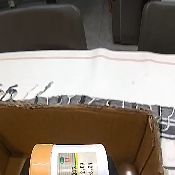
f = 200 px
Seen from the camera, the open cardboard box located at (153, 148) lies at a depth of 0.186 m.
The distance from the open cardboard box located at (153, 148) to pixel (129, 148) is 0.074 m.
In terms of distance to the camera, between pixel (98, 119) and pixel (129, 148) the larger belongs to pixel (129, 148).
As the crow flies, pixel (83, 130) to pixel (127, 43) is 1.623 m.
